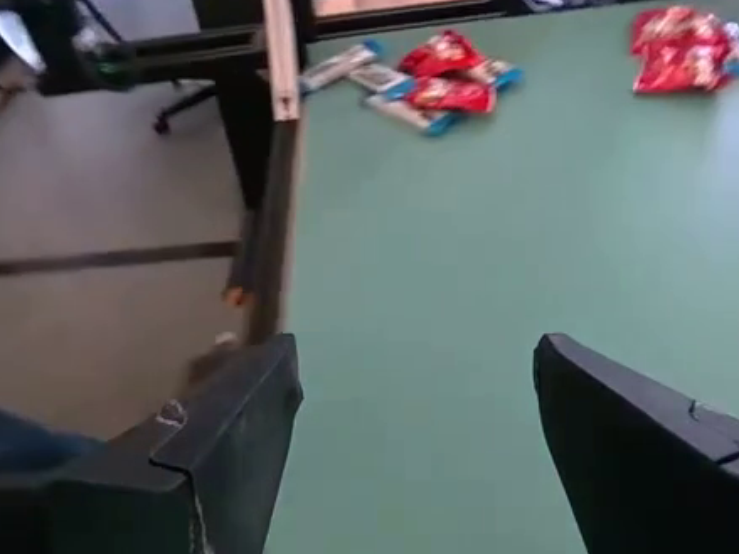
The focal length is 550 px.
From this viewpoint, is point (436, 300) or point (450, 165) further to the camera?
point (450, 165)

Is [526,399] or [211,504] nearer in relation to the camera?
[211,504]

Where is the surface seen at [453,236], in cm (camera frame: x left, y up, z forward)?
(-5.4, 2.6, 35.5)

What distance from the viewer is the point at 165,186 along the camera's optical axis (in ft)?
6.317

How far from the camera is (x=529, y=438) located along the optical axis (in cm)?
25.2

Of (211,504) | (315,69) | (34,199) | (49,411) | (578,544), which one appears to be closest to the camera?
(211,504)

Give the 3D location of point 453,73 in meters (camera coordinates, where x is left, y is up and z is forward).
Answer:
(-0.076, 0.185, 0.496)

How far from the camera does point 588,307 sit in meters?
0.302

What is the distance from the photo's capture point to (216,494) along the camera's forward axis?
0.209 feet

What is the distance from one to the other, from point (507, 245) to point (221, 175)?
5.681 feet

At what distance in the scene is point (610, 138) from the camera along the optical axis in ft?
1.356

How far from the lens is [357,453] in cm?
25.6

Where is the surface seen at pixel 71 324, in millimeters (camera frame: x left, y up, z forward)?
(807, -127, 1492)

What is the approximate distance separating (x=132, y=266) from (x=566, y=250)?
1.543 meters

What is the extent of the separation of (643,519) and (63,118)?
9.136 ft

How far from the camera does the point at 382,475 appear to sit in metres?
0.248

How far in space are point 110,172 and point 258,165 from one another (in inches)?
27.75

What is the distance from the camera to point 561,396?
9.4 centimetres

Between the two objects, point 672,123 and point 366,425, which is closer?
point 366,425

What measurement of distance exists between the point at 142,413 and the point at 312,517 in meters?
1.154

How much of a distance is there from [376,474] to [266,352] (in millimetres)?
172

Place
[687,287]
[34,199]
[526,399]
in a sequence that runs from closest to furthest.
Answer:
[526,399] → [687,287] → [34,199]

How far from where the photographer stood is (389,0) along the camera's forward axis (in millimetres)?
601
